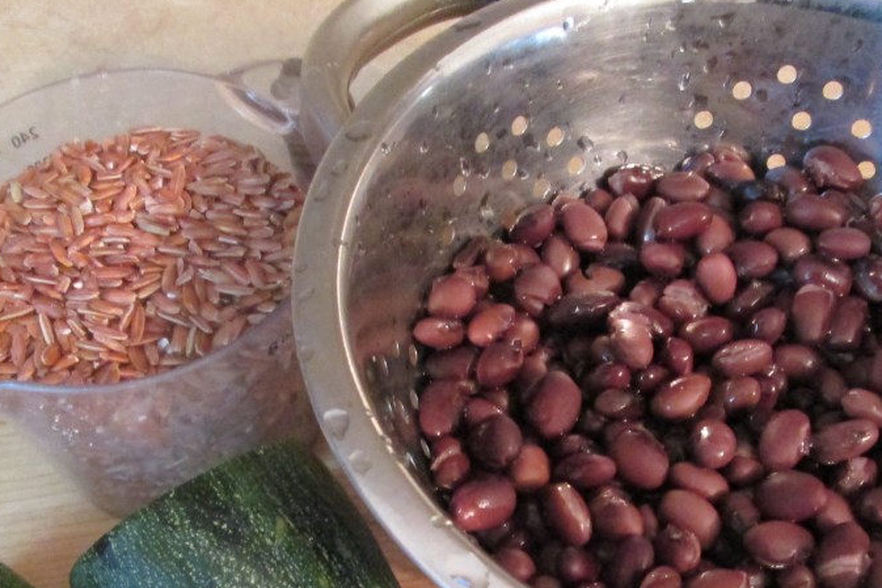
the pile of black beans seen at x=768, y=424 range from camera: 34.2 centimetres
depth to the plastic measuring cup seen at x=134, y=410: 35.6 centimetres
